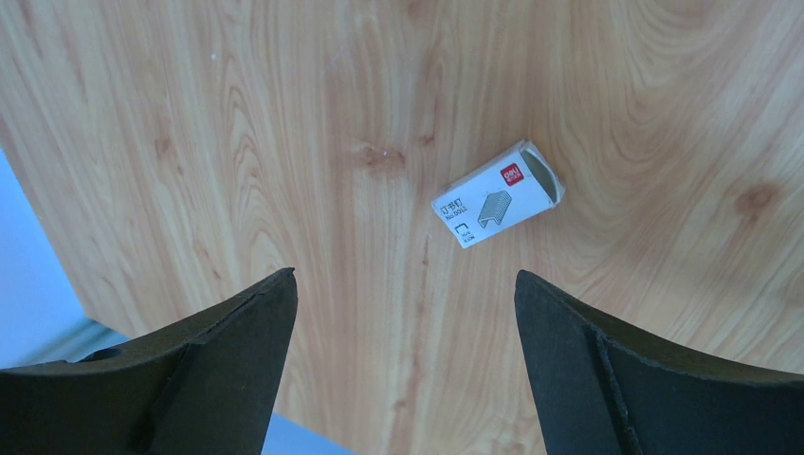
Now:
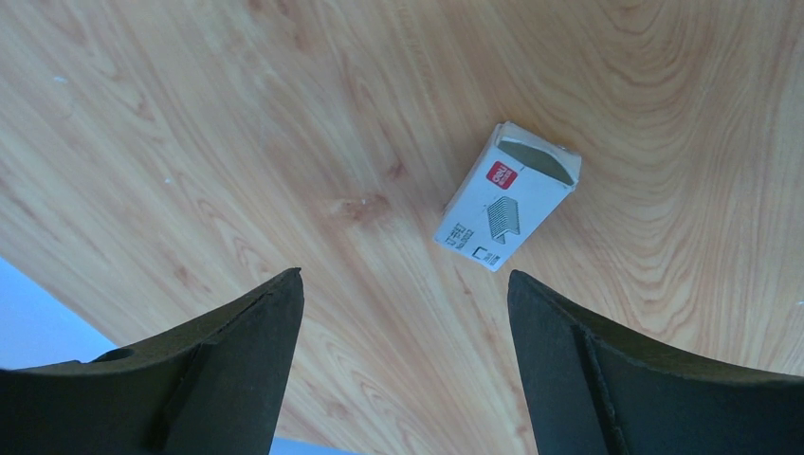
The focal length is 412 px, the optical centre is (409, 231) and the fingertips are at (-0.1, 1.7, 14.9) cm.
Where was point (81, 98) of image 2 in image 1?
out of view
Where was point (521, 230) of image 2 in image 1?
[502, 222]
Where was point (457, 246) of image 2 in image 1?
[447, 216]
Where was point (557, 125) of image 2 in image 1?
[560, 159]
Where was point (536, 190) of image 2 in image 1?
[530, 195]
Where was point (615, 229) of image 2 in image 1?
[560, 253]
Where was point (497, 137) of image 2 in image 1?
[521, 147]
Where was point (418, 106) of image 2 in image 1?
[472, 100]
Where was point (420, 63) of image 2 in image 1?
[491, 71]
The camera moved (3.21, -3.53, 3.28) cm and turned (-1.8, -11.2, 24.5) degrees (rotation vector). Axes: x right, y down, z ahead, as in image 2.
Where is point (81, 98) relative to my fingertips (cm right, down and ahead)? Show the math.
In image 1: out of view, so can't triangulate
Depth by eye ≈ 20.1 cm
Right of the camera ≈ -16.3 cm
Down from the camera ≈ -6.6 cm
From the fingertips = (right, down, depth) − fingertips = (-16.3, -6.6, 20.1) − (-0.1, 1.7, 14.9) = (-16.2, -8.3, 5.2) cm
Would the fingertips close on that exact spot? no
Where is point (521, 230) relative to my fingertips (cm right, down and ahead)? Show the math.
In image 1: (502, 222)
Lens distortion: small
Corrected for the turn = (502, 222) rotated by (1.8, 11.2, -24.5) degrees = (573, 150)
Parallax in y = 150 − 230 = -80 px
Pixels from centre = 150 − 231 = -81 px
Depth = (focal length × move down − pixels from centre × move ahead) / parallax = (412 × (-3.53) − (-81) × 3.28) / (-80) = (-1454.36 − (-265.68)) / (-80) = -1188.68 / (-80) = 14.9 cm
Right of the camera = (x − centre x) × depth / focal length = (521 − 409) × 14.9 / 412 = 4.1 cm
Down from the camera = (y − centre y) × depth / focal length = (230 − 231) × 14.9 / 412 = 0.0 cm
From the fingertips = (right, down, depth) − fingertips = (4.1, 0.0, 14.9) − (-0.1, 1.7, 14.9) = (4.2, -1.7, 0.0) cm
Would the fingertips close on that exact spot? maybe
